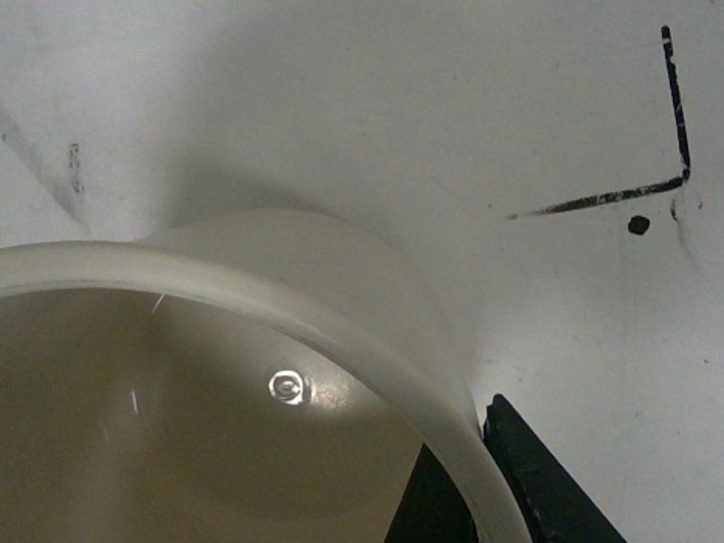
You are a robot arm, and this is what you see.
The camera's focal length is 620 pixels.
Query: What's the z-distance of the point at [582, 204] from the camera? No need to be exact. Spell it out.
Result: fourteen centimetres
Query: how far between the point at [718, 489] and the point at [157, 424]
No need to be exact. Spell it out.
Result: fourteen centimetres
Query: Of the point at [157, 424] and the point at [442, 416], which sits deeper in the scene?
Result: the point at [157, 424]
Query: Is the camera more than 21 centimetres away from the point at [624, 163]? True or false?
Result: false
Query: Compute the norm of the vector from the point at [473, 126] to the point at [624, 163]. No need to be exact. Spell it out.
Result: four centimetres
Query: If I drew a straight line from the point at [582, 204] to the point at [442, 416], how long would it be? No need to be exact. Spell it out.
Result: nine centimetres
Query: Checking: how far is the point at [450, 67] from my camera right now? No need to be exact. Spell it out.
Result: fourteen centimetres
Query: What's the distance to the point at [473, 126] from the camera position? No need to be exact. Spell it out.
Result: fourteen centimetres
